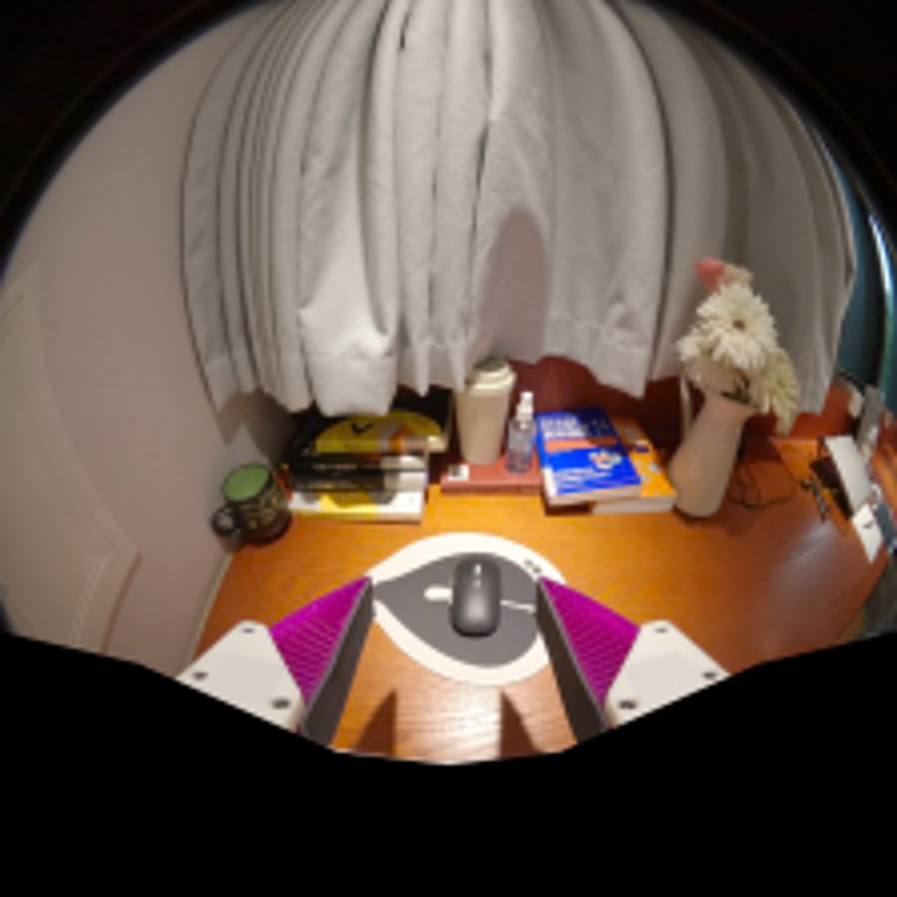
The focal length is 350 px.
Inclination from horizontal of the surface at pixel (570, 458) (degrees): 7
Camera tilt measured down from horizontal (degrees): 38
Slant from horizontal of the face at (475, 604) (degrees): 4
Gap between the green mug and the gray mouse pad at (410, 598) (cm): 16.7
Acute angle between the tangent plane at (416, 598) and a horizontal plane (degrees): 0
